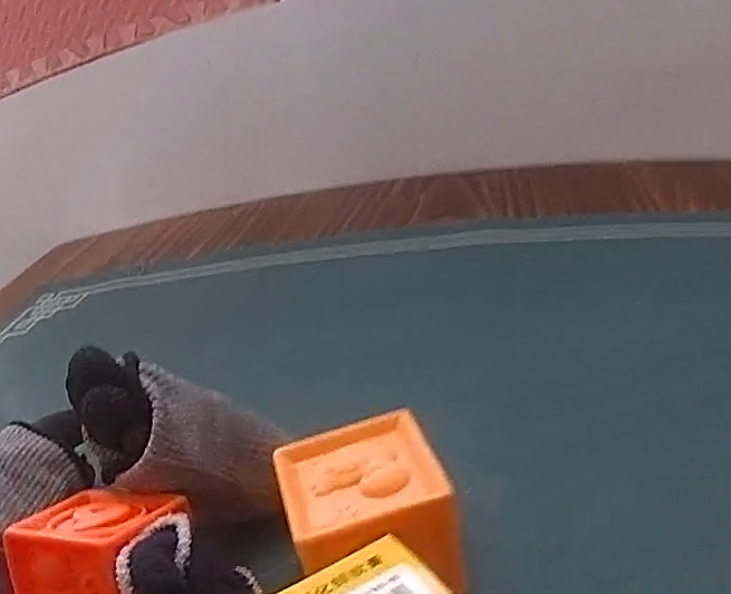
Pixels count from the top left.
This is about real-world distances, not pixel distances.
distance from pixel 131,339 to pixel 654,387 is roughly 374 mm
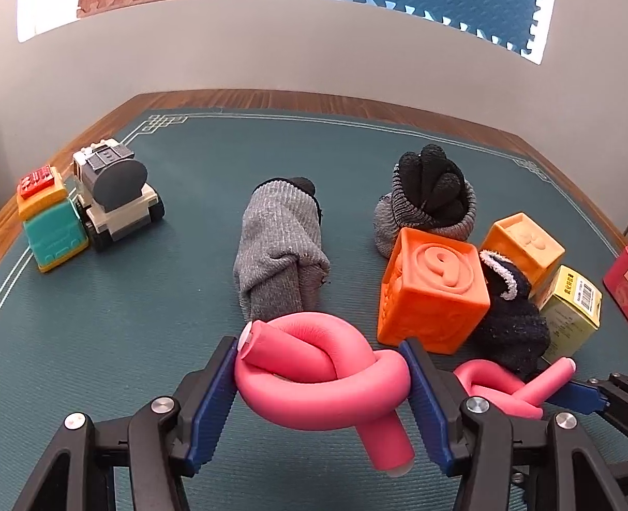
distance from pixel 261,57 to pixel 88,419 is roughly 707 mm
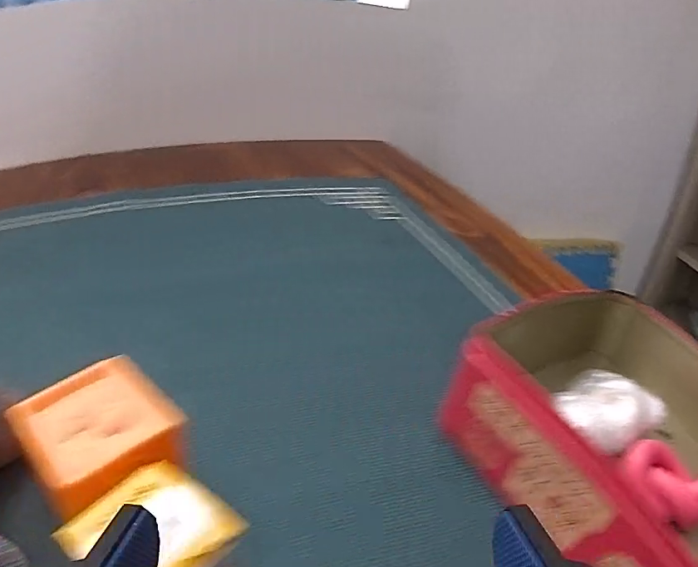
distance from pixel 507,214 to pixel 166,35 is roughly 714 mm
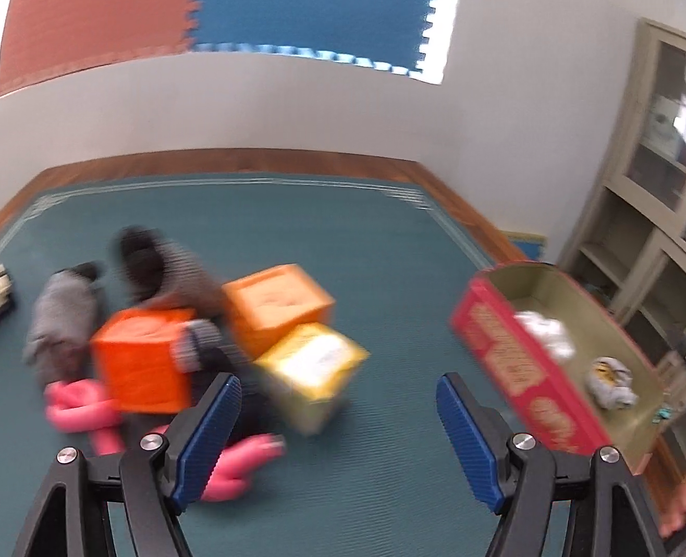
distance from pixel 502,249 to pixel 565,521 is roughly 420 mm
